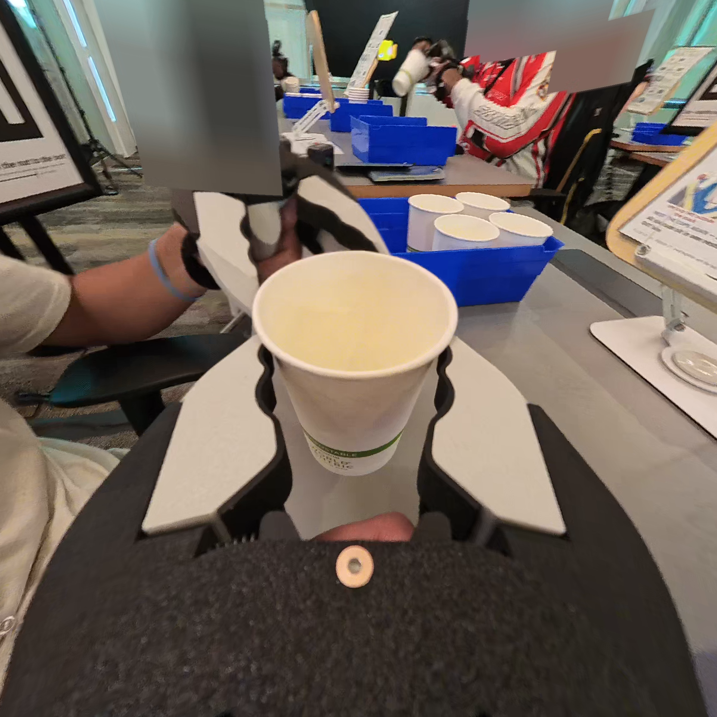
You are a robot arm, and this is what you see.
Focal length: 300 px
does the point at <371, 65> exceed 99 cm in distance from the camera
yes
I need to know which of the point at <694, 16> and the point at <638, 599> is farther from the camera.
point at <694, 16>
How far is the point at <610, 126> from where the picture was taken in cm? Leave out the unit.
114.1
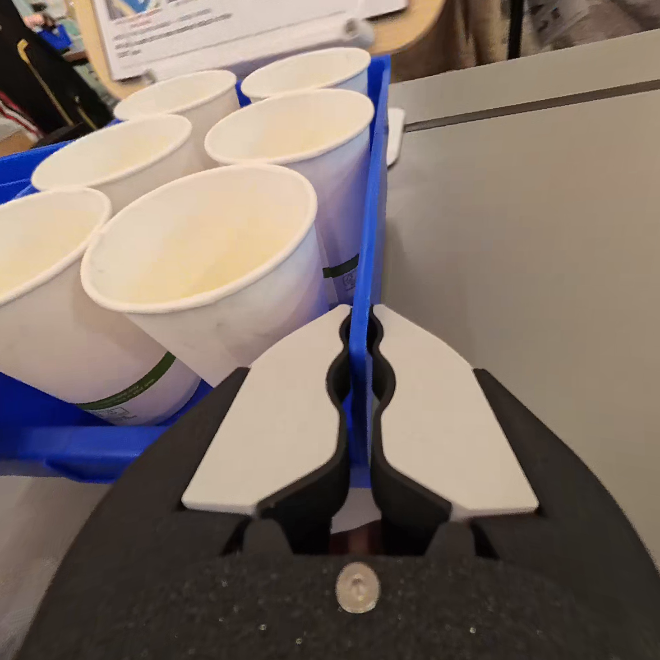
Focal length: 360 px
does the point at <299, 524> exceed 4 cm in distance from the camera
yes
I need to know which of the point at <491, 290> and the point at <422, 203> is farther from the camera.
point at <422, 203>
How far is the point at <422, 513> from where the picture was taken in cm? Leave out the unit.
6.6
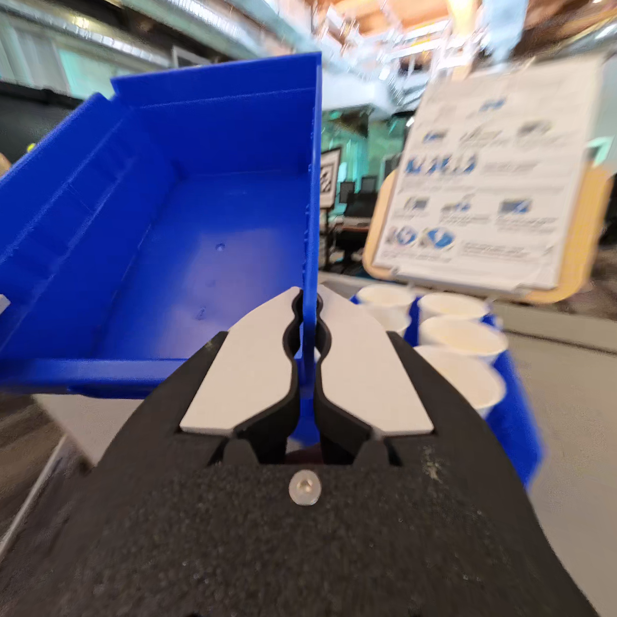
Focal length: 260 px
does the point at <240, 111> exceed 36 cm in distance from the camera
no
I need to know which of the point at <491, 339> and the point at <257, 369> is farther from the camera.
point at <491, 339>
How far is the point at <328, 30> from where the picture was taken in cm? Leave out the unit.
371.2
